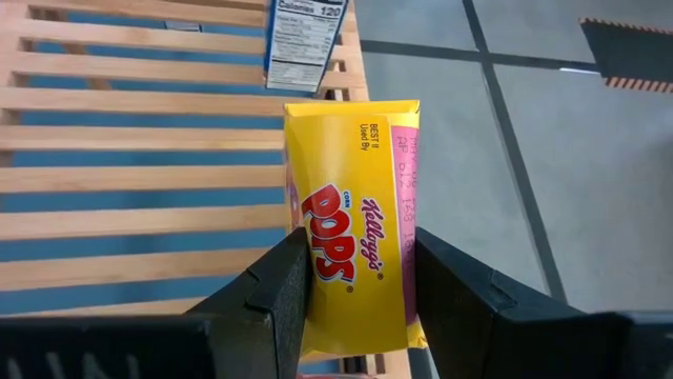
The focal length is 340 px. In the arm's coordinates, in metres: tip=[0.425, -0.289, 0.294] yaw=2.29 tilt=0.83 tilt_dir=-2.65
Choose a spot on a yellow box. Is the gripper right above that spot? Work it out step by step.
Yellow box: at (351, 190)
Where the gripper would land: (367, 246)
Gap right in the picture ≈ -0.011 m
Gap up in the picture ≈ 0.008 m
Picture right, in the arm's axes = (cos(yaw), sin(yaw)) = (cos(2.29), sin(2.29)) = (-0.659, 0.752)
Picture up, in the arm's axes = (-sin(yaw), cos(yaw)) = (-0.752, -0.659)
Move = gap right × picture right + gap up × picture up = -0.011 × (-0.659, 0.752) + 0.008 × (-0.752, -0.659) = (0.001, -0.014) m
Target = tip + move = (0.425, -0.289) + (0.001, -0.014) = (0.426, -0.303) m
Length of the move = √(0.001² + (-0.014)²) = 0.014 m
Lined up (within 0.02 m)? 0.014 < 0.02, so yes
